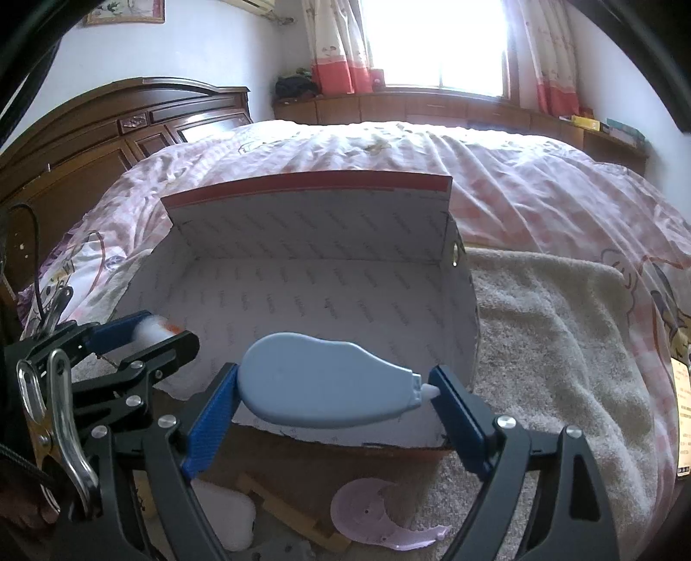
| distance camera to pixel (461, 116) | 1624 mm |
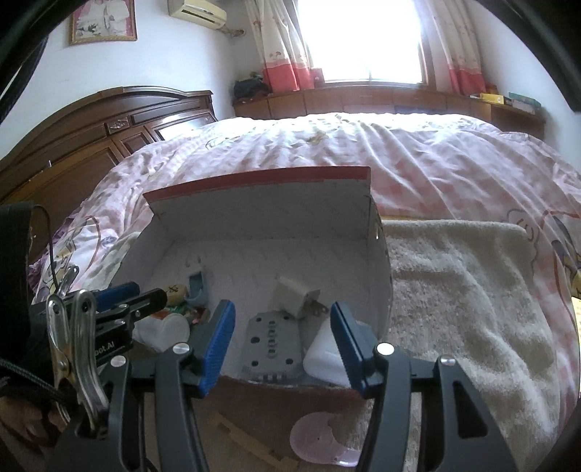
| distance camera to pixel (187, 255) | 279 mm |
